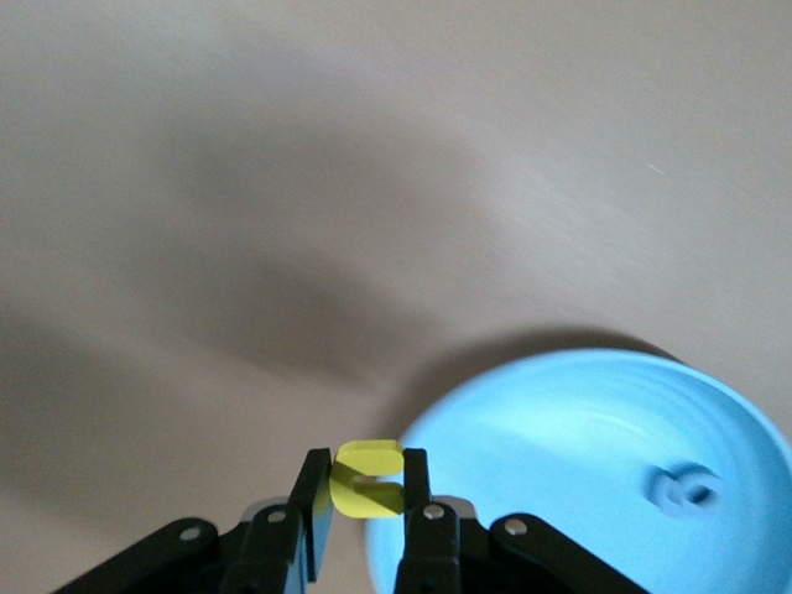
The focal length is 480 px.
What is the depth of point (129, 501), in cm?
25.7
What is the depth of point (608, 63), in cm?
19.5
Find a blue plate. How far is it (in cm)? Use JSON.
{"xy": [628, 448], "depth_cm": 22.8}
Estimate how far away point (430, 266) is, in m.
0.22
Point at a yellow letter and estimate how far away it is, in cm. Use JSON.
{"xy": [359, 498], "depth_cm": 14.3}
